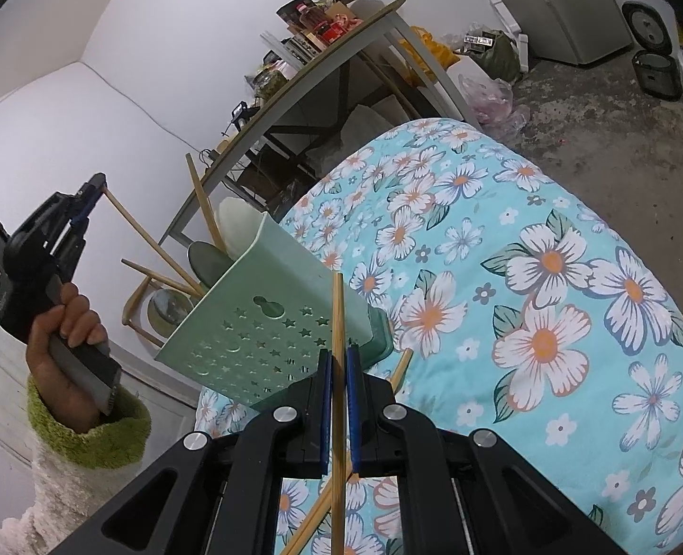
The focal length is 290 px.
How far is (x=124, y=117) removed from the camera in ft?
5.173

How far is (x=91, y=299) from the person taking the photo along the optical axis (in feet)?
3.497

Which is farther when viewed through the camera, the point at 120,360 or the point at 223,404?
the point at 120,360

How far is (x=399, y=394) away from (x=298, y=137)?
1845 millimetres

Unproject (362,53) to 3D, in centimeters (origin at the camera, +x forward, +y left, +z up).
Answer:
(130.9, -12.8, 128.4)

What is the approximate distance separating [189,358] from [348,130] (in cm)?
123.8

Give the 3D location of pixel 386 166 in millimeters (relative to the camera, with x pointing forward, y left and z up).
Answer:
(431, -71, 175)

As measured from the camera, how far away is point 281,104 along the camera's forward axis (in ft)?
2.231

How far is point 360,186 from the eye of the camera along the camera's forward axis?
1.503 ft

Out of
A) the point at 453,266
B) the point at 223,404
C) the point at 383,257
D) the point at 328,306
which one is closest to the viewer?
the point at 328,306

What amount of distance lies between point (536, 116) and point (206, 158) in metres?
1.709

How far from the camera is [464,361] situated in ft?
0.583

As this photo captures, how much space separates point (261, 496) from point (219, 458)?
0.074ft

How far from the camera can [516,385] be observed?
0.461 ft

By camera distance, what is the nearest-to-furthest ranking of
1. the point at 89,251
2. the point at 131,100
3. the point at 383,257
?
the point at 383,257
the point at 89,251
the point at 131,100

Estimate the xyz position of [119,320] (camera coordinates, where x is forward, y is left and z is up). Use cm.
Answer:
(115.5, 112.8, -21.0)

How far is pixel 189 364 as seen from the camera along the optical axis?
24.1 centimetres

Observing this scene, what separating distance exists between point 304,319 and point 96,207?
1810 millimetres

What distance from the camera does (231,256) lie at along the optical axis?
8.39 inches

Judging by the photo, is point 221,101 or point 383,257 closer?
point 383,257

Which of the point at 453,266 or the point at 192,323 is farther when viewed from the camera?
the point at 453,266

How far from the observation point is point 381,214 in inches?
13.76

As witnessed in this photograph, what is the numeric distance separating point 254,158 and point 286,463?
5.772ft
